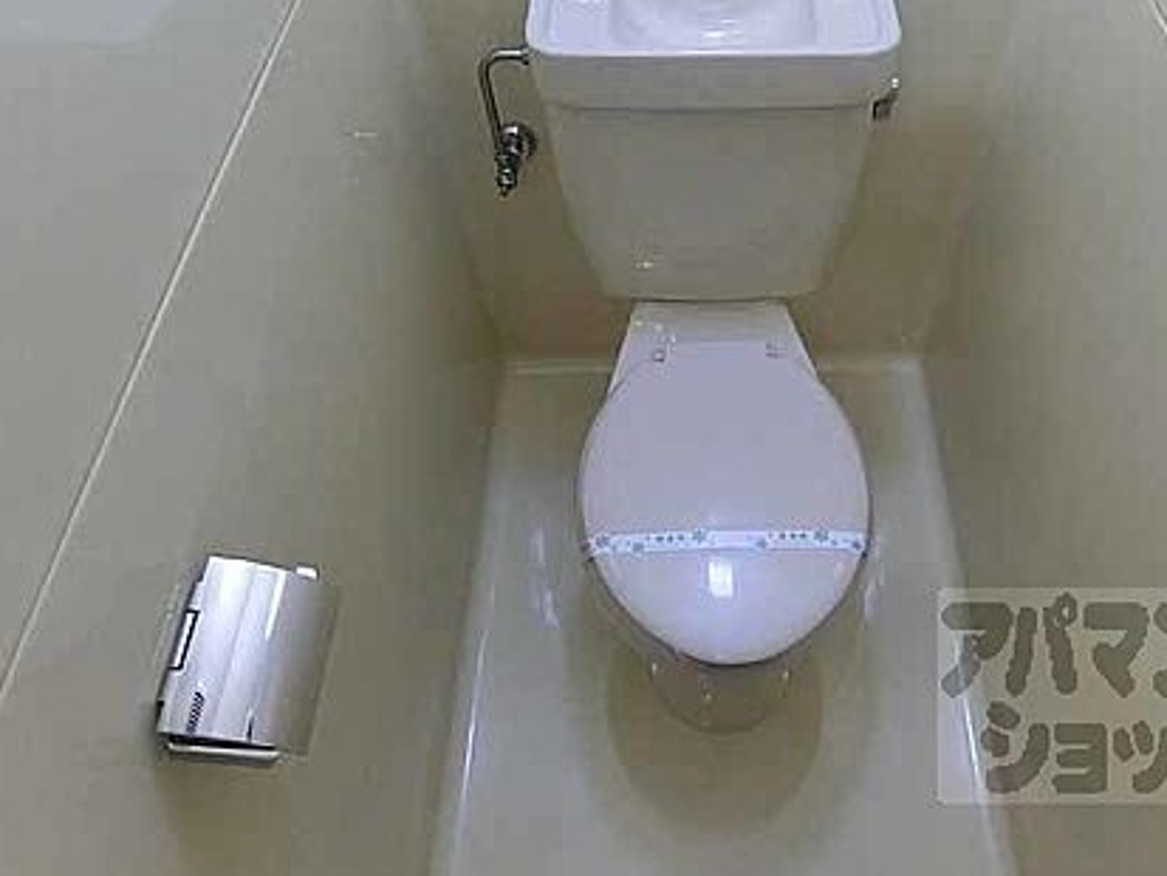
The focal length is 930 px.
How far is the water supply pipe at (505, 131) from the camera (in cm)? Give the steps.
Opposite edges: (498, 48), (514, 191)
Actual size: about 19.9 cm
Size in the image = sqrt((514 - 498)^2 + (191 - 48)^2) = 144 px
Distance from the camera = focal length * actual size / size in the image = 930 * 19.9 / 144 = 128.5 cm
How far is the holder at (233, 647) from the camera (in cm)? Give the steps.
Opposite edges: (262, 563), (226, 759)
Actual size: about 14.9 cm
Size in the image = sqrt((262 - 226)^2 + (759 - 563)^2) = 199 px
Distance from the camera = focal length * actual size / size in the image = 930 * 14.9 / 199 = 69.6 cm
